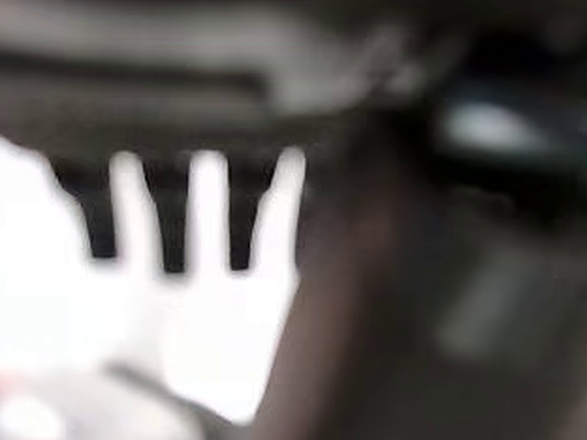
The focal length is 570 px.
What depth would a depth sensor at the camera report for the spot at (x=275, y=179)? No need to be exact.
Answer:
~11 cm.
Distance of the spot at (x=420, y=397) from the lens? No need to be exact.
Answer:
~6 cm.
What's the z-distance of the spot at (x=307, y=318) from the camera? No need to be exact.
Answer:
~7 cm.
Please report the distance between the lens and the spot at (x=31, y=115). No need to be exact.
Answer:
~6 cm.
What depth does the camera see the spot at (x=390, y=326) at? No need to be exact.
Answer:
~6 cm.
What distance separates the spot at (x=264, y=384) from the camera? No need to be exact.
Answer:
~8 cm.
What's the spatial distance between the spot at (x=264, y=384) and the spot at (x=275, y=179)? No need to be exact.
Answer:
~4 cm.
